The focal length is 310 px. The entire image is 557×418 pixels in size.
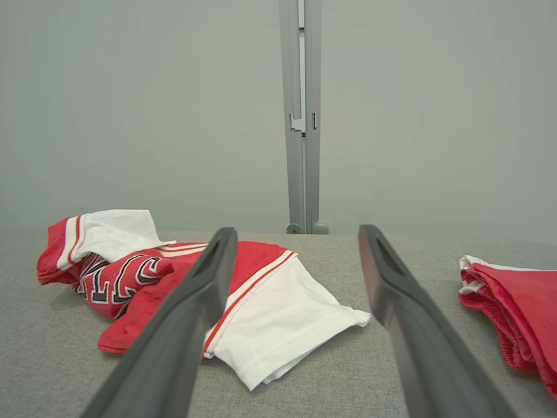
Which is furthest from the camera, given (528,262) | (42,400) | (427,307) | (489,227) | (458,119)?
(489,227)

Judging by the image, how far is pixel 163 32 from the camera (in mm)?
634

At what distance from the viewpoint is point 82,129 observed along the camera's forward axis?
2.474ft

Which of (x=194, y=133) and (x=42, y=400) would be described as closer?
(x=42, y=400)

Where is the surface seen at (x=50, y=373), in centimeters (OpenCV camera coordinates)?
(-18.8, 13.6, 24.8)

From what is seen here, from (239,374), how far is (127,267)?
13.9cm

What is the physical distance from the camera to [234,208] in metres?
0.774

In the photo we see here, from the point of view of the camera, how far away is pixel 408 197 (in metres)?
0.694

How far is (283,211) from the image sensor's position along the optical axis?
2.486 feet

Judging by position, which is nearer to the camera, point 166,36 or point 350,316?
point 350,316

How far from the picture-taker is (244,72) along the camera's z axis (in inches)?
25.21

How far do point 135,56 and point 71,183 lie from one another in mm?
393

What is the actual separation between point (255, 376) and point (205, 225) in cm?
61.7

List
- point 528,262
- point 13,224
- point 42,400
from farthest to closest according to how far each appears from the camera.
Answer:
point 13,224 → point 528,262 → point 42,400

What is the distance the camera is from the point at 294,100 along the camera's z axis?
0.652m

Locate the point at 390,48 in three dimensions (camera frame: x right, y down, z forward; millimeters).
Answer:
(215, -309, 582)

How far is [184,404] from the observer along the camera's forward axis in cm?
6.6

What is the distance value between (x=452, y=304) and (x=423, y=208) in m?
0.442

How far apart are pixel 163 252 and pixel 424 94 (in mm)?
563

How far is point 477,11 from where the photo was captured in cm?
52.9

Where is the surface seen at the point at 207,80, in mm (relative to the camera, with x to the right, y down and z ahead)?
(-152, -275, 659)

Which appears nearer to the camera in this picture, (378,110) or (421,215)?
(378,110)

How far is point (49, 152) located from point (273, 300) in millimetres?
818
